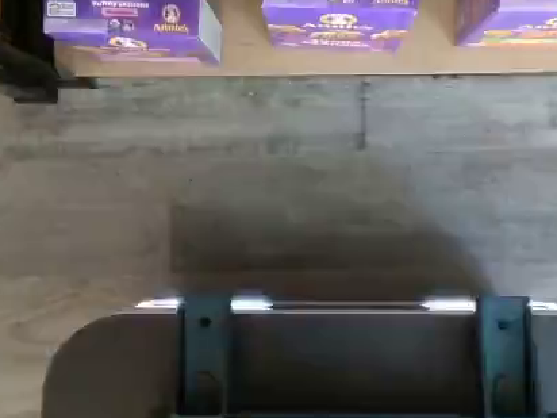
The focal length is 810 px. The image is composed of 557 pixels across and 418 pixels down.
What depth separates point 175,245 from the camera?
3.455 ft

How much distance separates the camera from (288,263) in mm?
1045

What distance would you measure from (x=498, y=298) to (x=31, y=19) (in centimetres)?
60.6

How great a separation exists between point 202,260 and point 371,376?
1.352 feet

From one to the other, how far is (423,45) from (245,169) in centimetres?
27.3

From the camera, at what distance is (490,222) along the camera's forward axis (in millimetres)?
1029

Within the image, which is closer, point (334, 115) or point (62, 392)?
point (62, 392)

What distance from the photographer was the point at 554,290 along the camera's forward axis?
3.368 feet

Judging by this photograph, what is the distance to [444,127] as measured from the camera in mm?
1030

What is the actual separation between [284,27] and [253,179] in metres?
0.260

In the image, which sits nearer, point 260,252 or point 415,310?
point 415,310

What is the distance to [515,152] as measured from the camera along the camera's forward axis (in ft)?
3.367

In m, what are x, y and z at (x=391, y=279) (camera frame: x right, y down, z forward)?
(0.144, 0.090, 1.038)

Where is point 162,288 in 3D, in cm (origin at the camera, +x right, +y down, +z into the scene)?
(-14.9, 10.3, 105.6)

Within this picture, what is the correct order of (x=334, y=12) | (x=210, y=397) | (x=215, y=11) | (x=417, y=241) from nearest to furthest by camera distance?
(x=210, y=397), (x=334, y=12), (x=215, y=11), (x=417, y=241)

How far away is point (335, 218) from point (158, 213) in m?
0.228

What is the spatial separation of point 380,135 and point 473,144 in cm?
11.8

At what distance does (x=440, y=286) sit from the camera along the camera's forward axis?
40.75 inches

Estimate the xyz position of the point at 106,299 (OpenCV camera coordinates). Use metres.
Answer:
(-0.222, 0.117, 1.061)

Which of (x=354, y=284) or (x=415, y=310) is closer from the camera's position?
(x=415, y=310)

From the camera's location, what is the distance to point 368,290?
1040mm

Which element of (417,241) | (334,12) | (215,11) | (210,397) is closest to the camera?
(210,397)

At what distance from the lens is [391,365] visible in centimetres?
68.6
